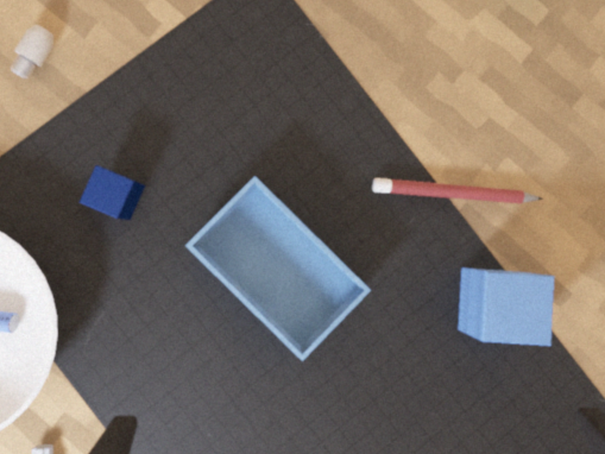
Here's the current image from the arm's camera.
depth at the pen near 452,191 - 36 centimetres.
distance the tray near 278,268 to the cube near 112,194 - 13 centimetres.
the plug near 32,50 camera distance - 35 centimetres.
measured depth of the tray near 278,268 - 36 centimetres.
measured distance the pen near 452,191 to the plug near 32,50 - 32 centimetres.
